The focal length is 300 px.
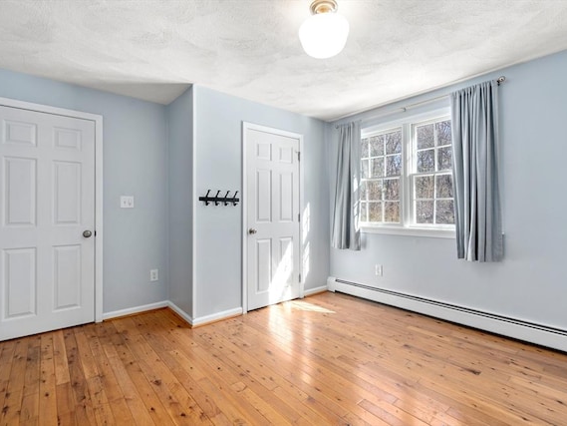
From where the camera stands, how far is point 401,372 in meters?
2.18

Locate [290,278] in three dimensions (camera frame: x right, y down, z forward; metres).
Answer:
(0.10, 0.85, 3.96)

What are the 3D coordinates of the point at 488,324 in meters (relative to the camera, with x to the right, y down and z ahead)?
(1.93, 1.05, 2.81)

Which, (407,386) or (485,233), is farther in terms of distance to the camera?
(485,233)

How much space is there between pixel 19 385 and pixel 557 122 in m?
4.48

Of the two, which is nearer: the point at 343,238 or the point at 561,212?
the point at 561,212

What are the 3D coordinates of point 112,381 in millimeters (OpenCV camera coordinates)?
(-1174, 1157, 2123)

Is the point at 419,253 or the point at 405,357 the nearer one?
the point at 405,357

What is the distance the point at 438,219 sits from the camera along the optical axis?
10.7 ft

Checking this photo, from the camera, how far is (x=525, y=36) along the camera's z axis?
87.1 inches

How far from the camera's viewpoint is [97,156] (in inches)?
127

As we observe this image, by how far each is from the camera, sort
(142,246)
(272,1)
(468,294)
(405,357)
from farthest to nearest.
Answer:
(142,246) → (468,294) → (405,357) → (272,1)

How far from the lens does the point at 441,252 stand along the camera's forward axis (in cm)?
320

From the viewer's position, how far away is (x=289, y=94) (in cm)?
334

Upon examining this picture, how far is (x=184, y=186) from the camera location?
330cm

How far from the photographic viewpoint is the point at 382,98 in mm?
3493

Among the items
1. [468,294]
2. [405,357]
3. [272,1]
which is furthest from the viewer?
[468,294]

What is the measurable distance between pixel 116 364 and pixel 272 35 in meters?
2.72

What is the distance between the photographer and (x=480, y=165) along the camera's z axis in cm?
278

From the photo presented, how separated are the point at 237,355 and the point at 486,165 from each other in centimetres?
276

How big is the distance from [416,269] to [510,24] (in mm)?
2367

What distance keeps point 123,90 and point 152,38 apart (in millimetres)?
1235

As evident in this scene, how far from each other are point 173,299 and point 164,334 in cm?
68
